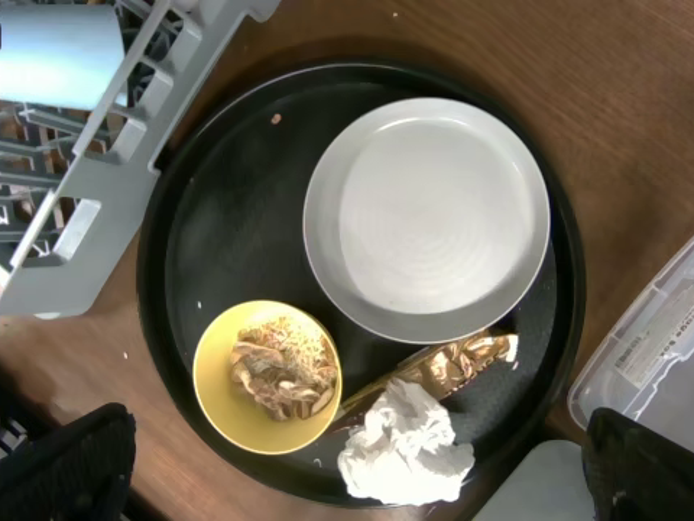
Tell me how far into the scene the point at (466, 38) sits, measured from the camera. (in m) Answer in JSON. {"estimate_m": 0.366}
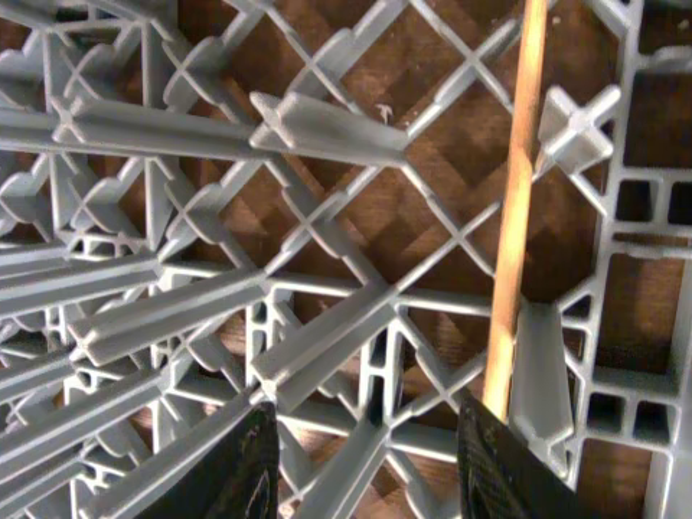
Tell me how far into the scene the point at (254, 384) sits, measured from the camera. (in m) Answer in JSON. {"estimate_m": 0.193}
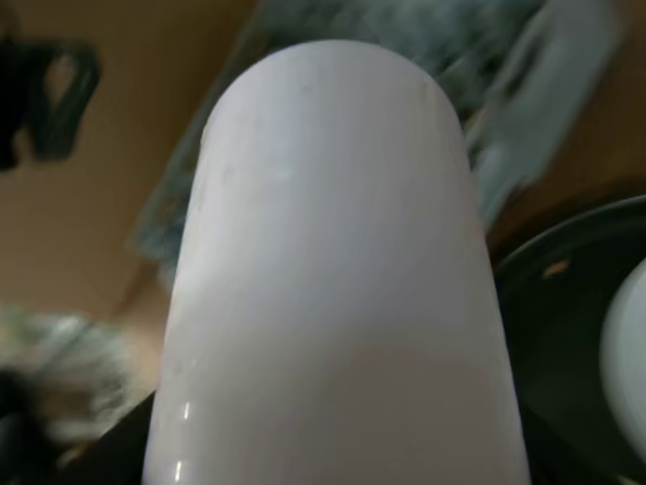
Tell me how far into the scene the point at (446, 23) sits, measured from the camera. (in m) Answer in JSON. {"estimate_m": 0.470}
